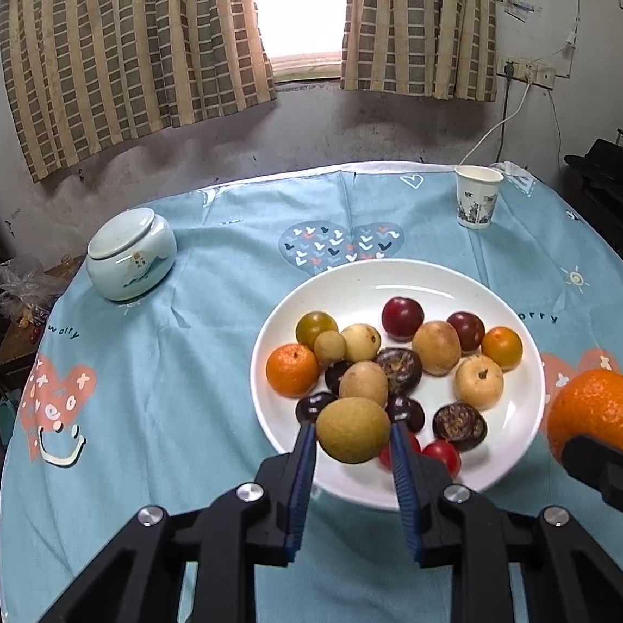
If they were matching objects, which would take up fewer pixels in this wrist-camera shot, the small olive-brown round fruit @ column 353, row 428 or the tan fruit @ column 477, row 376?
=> The tan fruit.
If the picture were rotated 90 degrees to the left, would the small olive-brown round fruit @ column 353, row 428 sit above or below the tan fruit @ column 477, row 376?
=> Below.
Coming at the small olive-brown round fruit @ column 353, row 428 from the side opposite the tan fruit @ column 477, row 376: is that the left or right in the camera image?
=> Left.
